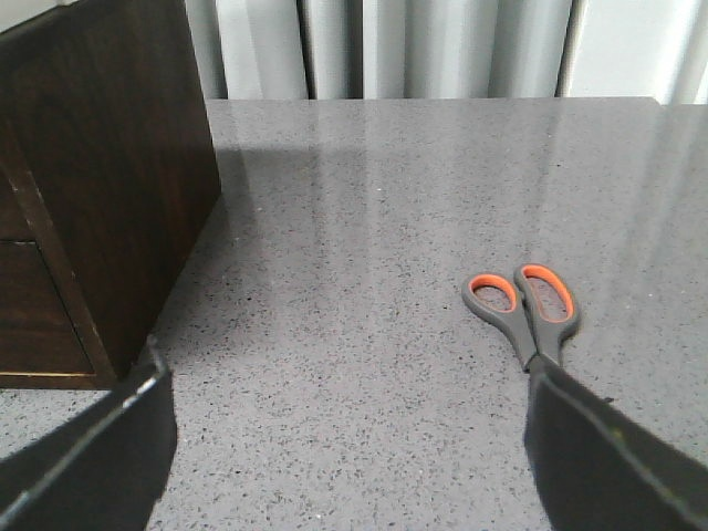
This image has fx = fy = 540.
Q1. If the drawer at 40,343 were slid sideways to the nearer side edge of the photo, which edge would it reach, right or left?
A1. left

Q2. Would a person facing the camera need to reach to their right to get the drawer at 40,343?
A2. yes

